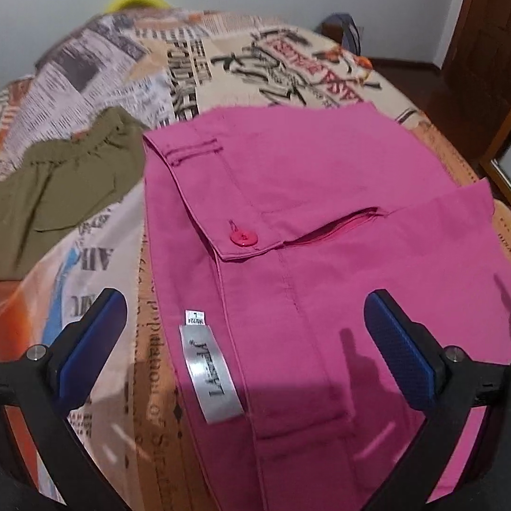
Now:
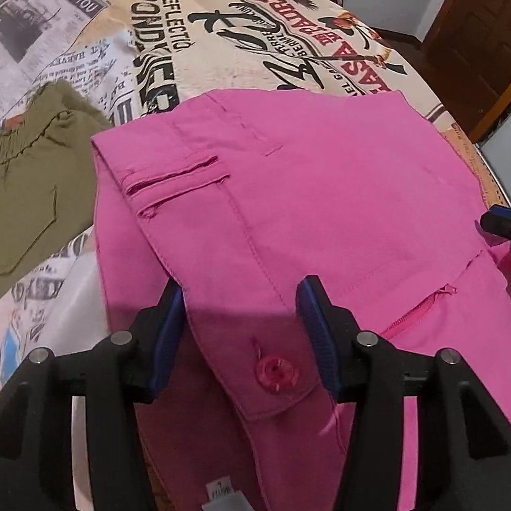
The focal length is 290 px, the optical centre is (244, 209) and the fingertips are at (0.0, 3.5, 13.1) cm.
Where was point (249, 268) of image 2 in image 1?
[230, 188]
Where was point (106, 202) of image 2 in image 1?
[152, 162]
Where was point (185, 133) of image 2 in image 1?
[199, 129]
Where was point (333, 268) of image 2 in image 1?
[285, 194]
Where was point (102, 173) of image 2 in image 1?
[149, 151]
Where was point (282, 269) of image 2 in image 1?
[253, 190]
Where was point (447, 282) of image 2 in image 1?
[377, 205]
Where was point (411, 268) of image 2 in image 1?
[342, 199]
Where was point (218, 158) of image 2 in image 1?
[217, 140]
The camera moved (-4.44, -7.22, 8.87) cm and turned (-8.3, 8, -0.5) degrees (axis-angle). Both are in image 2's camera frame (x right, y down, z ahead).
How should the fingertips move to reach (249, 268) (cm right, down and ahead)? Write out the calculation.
Same point in image 1: (230, 188)
Lens distortion: small
Without the rotation = (230, 188) rotated by (8.3, -8, 0.5) degrees = (188, 144)
Shift in y = 144 − 268 = -124 px
Pixels from centre = 144 − 209 = -65 px
Depth = (focal length × move down − pixels from centre × move ahead) / shift = (290 × (-7.22) − (-65) × 8.87) / (-124) = (-2093.8 − (-576.55)) / (-124) = -1517.25 / (-124) = 12.2 cm
Right of the camera = (x − centre x) × depth / focal length = (249 − 244) × 12.2 / 290 = 0.2 cm
Down from the camera = (y − centre y) × depth / focal length = (268 − 209) × 12.2 / 290 = 2.5 cm
Offset = (right, down, depth) − fingertips = (0.2, 2.5, 12.2) − (0.0, 3.5, 13.1) = (0.2, -1.0, -0.9) cm
If I closed now, would that point be between the fingertips? maybe
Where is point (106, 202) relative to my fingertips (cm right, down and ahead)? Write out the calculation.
Same point in image 1: (152, 162)
Lens distortion: large, but it has little effect on this depth
Without the rotation = (152, 162) rotated by (8.3, -8, 0.5) degrees = (101, 112)
Shift in y = 112 − 202 = -90 px
Pixels from centre = 112 − 209 = -97 px
Depth = (focal length × move down − pixels from centre × move ahead) / shift = (290 × (-7.22) − (-97) × 8.87) / (-90) = (-2093.8 − (-860.39)) / (-90) = -1233.41 / (-90) = 13.7 cm
Right of the camera ≈ -7.1 cm
Down from the camera ≈ -0.4 cm
Offset = (right, down, depth) − fingertips = (-7.1, -0.4, 13.7) − (0.0, 3.5, 13.1) = (-7.1, -3.9, 0.6) cm
If I closed now, would that point be between the fingertips? no
